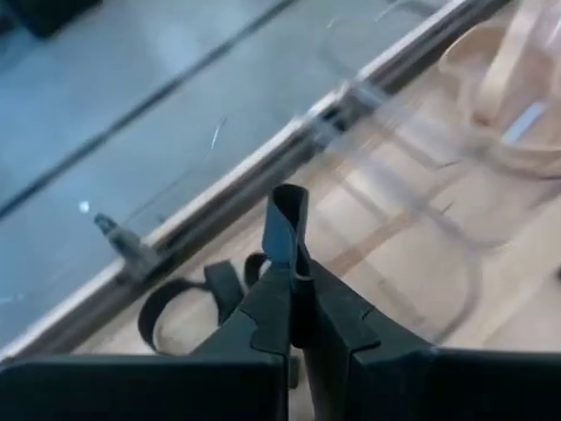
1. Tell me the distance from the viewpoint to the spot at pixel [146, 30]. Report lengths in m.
approx. 2.018m
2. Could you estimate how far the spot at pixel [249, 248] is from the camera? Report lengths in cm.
approx. 29.8cm
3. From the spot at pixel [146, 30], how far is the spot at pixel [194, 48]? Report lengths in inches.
approx. 15.3in
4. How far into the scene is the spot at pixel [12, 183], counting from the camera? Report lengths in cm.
approx. 169.6cm
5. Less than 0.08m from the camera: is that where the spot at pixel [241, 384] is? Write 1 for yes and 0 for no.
1
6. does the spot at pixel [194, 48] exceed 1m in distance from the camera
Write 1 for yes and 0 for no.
1
